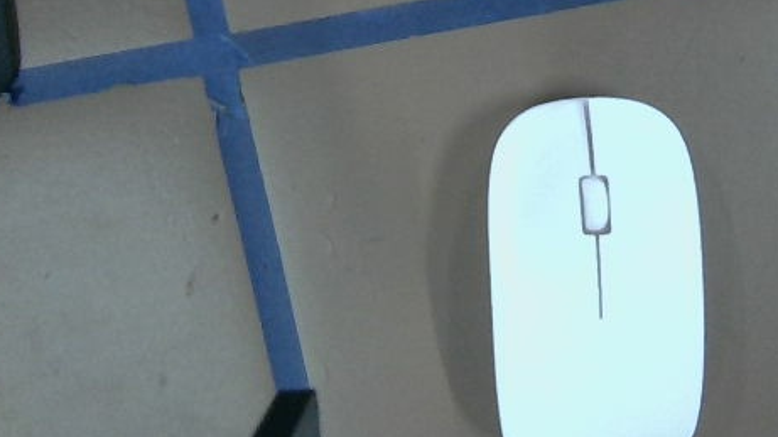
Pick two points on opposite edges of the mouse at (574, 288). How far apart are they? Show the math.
Physical size: about 5.6 cm
Opposite edges: (491, 292), (702, 283)
Size in the image = sqrt((702 - 491)^2 + (292 - 283)^2) = 211 px
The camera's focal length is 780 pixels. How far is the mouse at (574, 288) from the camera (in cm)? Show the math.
Distance = focal length * physical size / size in the image = 780 * 5.6 / 211 = 20.7 cm
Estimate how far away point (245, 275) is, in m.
0.23
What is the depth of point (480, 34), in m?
0.22
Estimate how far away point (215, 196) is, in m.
0.22
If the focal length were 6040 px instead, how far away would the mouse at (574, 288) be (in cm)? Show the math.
Distance = focal length * physical size / size in the image = 6040 * 5.6 / 211 = 160.3 cm
